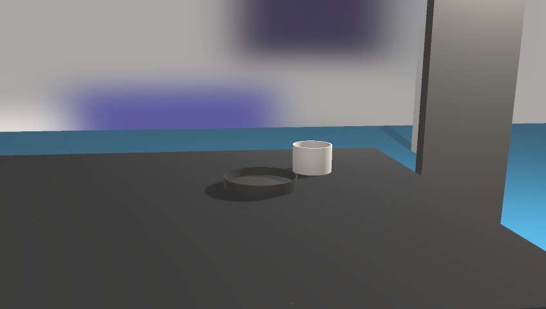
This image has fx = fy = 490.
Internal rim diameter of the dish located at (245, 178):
12.9 centimetres
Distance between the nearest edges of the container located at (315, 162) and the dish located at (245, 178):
5.3 centimetres
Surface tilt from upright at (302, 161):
0°
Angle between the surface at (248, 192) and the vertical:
6°
